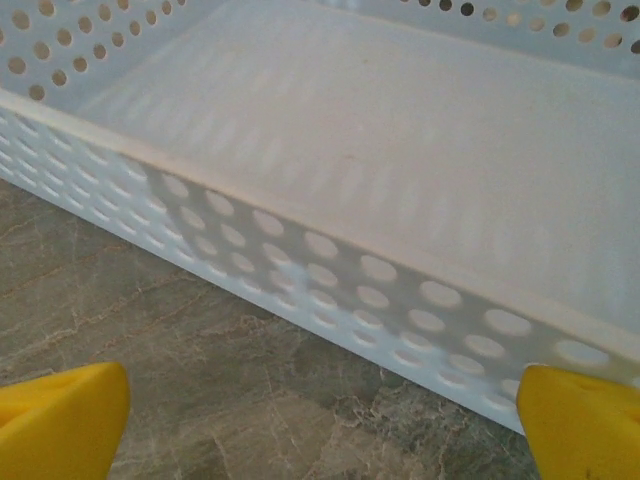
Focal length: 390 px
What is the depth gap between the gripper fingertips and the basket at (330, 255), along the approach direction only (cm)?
Approximately 1.4 cm.
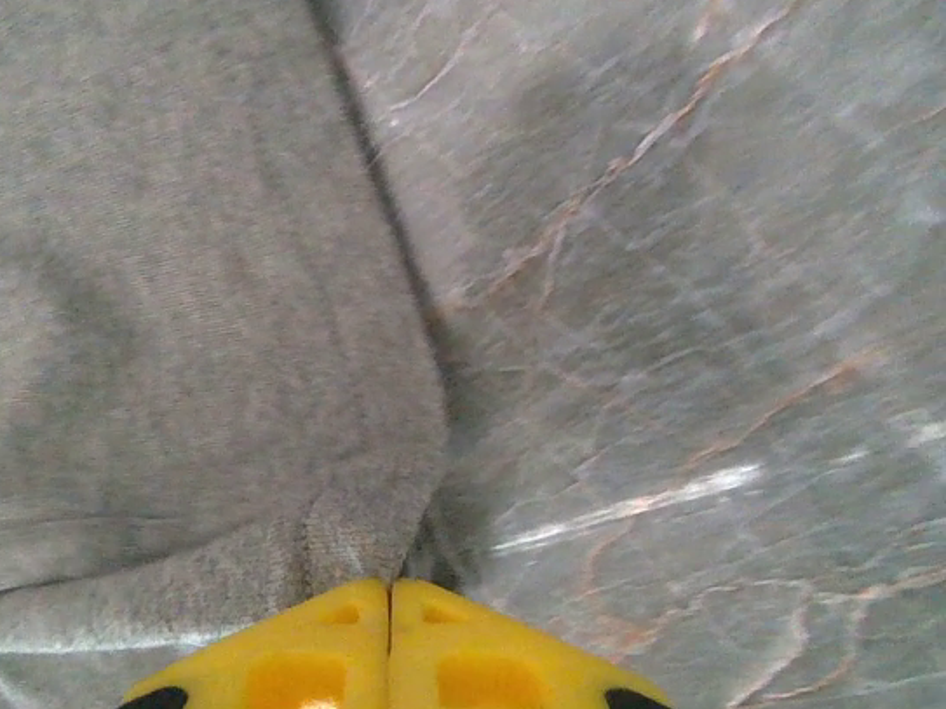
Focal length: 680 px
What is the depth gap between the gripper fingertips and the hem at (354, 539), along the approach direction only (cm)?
Approximately 2.9 cm.
